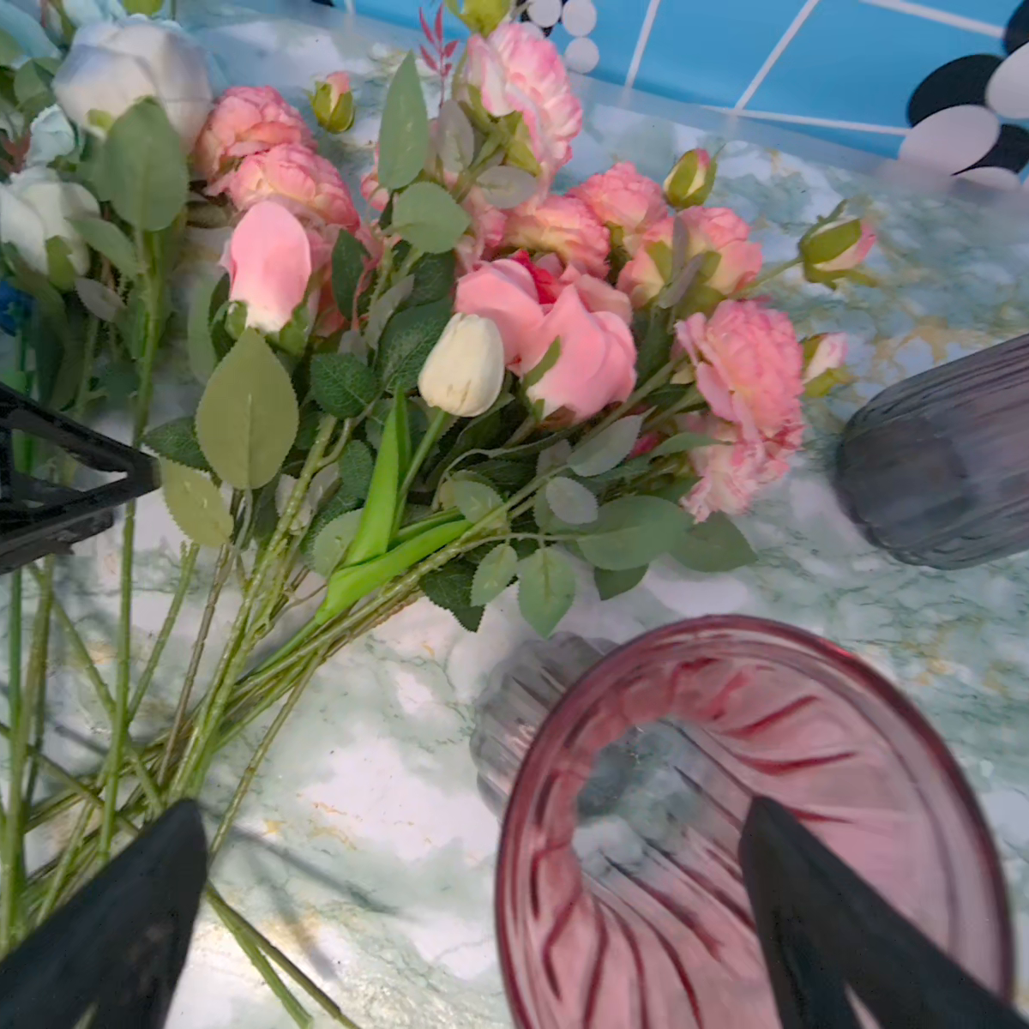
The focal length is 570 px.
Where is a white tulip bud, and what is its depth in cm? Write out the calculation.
Position in the image: (463, 373)
Edges: (433, 349), (502, 383)
Apparent size = √((502 − 433)² + (383 − 349)²) = 77 px
Real size ≈ 3.5 cm
Distance = focal length × real size ÷ apparent size = 570 × 3.5 ÷ 77 = 25.9 cm
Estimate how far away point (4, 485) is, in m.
0.24
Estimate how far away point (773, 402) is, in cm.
26.8
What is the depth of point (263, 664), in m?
0.31
